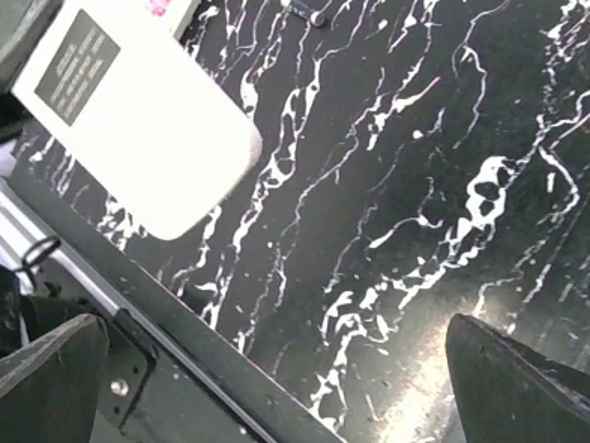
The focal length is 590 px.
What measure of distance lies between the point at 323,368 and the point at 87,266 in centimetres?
28.7

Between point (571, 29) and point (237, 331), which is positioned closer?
point (571, 29)

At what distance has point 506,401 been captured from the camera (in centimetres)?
10.9

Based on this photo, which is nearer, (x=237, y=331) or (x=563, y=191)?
(x=563, y=191)

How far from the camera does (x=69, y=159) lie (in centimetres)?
61.6

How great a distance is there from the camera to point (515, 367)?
0.106 meters

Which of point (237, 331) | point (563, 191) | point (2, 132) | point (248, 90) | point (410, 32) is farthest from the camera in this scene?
point (248, 90)

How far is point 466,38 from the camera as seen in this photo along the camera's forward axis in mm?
384

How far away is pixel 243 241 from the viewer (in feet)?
1.495

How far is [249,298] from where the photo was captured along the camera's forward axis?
440mm

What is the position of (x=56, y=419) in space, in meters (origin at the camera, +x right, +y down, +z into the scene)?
(-0.047, 0.039, 0.113)

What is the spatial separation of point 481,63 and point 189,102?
0.252 metres

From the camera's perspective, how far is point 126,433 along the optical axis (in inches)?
18.88

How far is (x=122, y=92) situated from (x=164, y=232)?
0.155 feet

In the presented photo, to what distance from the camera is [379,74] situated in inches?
16.38

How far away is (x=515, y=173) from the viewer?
346 mm

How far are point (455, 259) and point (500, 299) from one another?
0.036m

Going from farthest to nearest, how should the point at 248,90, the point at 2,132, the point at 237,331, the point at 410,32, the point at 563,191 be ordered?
1. the point at 248,90
2. the point at 237,331
3. the point at 410,32
4. the point at 563,191
5. the point at 2,132

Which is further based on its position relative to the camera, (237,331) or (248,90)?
(248,90)

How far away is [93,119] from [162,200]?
34mm

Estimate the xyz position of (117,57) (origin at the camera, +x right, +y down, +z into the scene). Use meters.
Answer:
(-0.053, -0.049, 0.179)

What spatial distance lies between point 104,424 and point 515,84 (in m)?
0.417

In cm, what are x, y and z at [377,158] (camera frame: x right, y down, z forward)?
(5.6, -4.2, 40.2)
